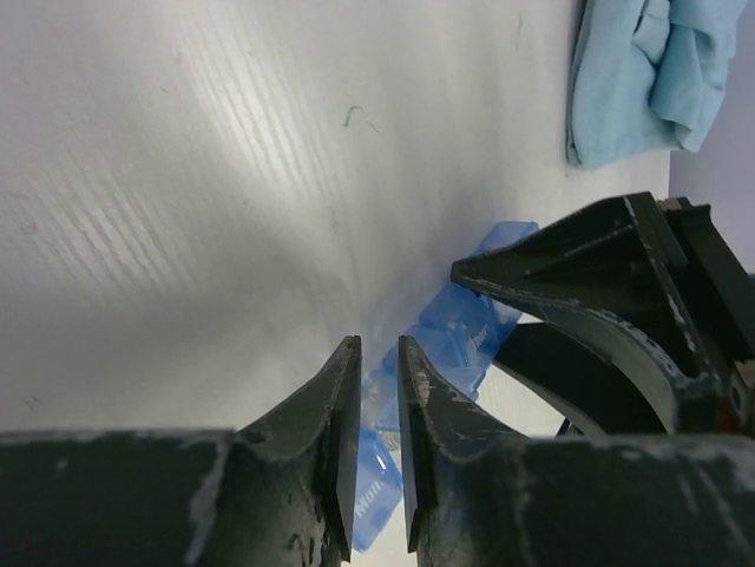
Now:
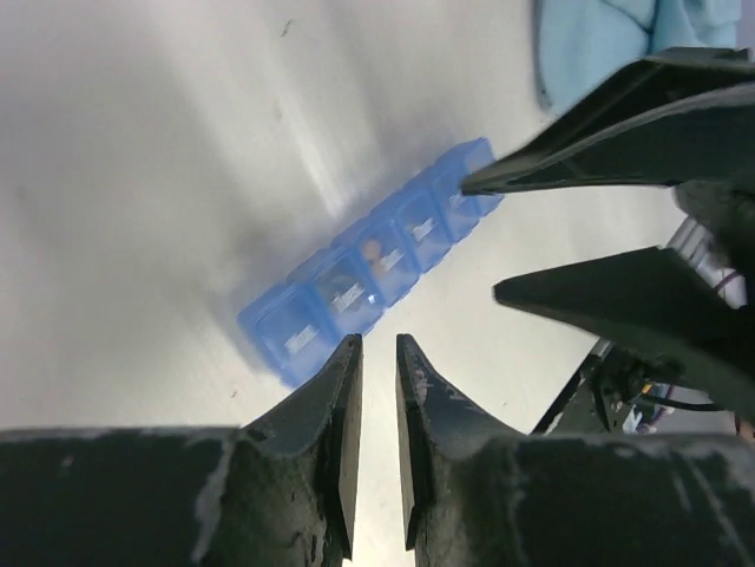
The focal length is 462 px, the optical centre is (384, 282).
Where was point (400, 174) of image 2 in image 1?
[446, 262]
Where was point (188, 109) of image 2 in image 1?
[240, 237]
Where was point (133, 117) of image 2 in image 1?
[177, 262]
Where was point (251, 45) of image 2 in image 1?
[312, 143]
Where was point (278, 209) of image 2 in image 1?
[331, 334]
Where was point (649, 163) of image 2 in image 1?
moved
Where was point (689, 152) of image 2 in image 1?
moved
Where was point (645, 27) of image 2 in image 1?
[655, 62]
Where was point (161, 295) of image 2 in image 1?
hidden
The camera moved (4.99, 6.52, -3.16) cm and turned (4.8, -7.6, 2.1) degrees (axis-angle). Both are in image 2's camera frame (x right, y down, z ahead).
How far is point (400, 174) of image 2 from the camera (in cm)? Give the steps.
Match in image 1: (446, 262)
Lens distortion: small
Without the rotation = (446, 262) rotated by (-4.8, 7.6, -2.1) degrees = (510, 297)
Shift in y = 297 - 174 = 123 px
Pixels from centre = 297 - 282 = 15 px
Depth = (focal length * move down - pixels from centre * move ahead) / shift = (462 * 6.52 - 15 * (-3.16)) / 123 = (3012.24 - (-47.4)) / 123 = 3059.64 / 123 = 24.9 cm
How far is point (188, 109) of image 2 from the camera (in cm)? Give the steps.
Match in image 1: (240, 237)
Lens distortion: small
Without the rotation = (240, 237) rotated by (-4.8, 7.6, -2.1) degrees = (305, 281)
Shift in y = 281 - 109 = 172 px
Pixels from centre = 281 - 282 = -1 px
Depth = (focal length * move down - pixels from centre * move ahead) / shift = (462 * 6.52 - (-1) * (-3.16)) / 172 = (3012.24 - 3.16) / 172 = 3009.08 / 172 = 17.5 cm
